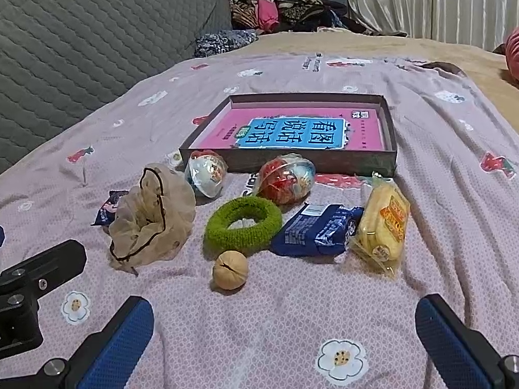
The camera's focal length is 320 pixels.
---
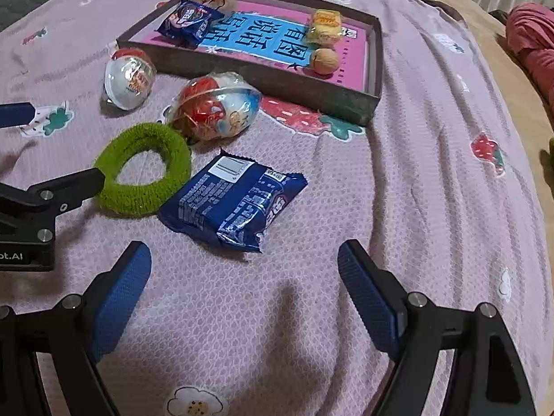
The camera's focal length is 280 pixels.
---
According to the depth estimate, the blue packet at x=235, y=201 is 15.7 centimetres from the camera.
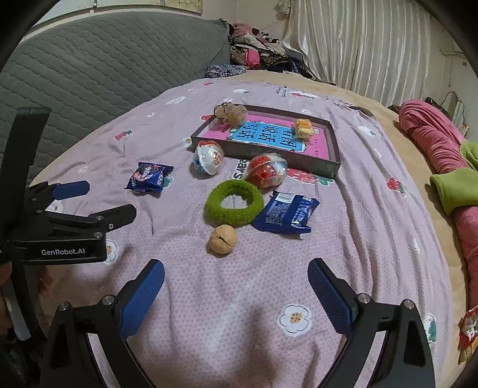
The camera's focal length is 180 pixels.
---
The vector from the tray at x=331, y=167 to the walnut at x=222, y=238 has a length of 24.8 centimetres.
